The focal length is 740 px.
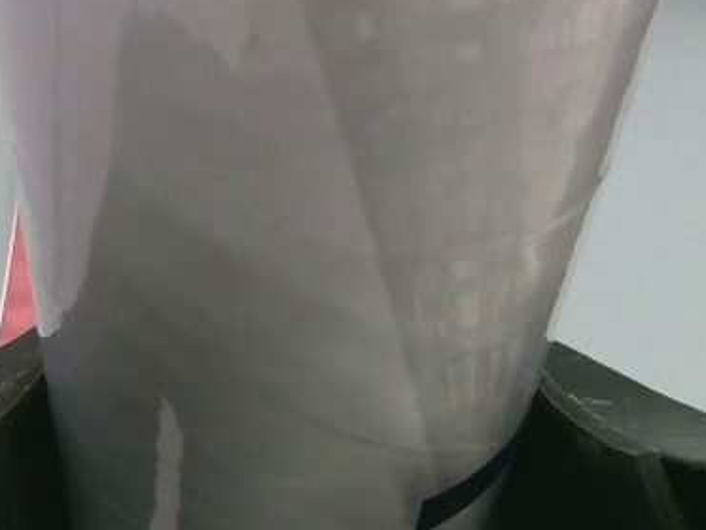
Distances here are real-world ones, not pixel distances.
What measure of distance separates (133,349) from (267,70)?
0.109ft

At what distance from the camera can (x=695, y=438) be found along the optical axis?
0.244 feet

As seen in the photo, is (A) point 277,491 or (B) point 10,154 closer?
(A) point 277,491

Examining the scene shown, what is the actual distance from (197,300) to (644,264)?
298 millimetres

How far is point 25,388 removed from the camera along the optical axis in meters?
0.09

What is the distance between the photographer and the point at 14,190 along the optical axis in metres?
0.46

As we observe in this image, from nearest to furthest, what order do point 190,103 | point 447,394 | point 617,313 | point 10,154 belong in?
1. point 190,103
2. point 447,394
3. point 617,313
4. point 10,154

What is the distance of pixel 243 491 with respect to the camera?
79 mm

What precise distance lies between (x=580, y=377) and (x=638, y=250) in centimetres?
25.5

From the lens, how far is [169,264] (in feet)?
0.22

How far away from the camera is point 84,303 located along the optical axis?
0.07m

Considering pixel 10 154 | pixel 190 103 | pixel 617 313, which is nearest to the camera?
pixel 190 103

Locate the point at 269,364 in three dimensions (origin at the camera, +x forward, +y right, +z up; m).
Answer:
(0.070, -0.008, -0.009)

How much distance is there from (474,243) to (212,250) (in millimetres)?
23

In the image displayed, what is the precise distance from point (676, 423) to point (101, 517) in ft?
0.22

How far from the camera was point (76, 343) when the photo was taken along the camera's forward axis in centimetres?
7.9

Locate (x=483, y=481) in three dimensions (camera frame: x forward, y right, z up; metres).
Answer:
(0.094, 0.016, -0.026)

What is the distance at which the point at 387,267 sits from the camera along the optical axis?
6.6 cm

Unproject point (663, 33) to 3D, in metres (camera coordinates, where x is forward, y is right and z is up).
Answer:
(0.357, 0.148, 0.111)

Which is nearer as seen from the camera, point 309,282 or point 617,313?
point 309,282

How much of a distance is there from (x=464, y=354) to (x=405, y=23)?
0.04m

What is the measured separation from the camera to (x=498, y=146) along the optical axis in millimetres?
63

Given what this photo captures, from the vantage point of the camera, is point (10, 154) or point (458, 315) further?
point (10, 154)
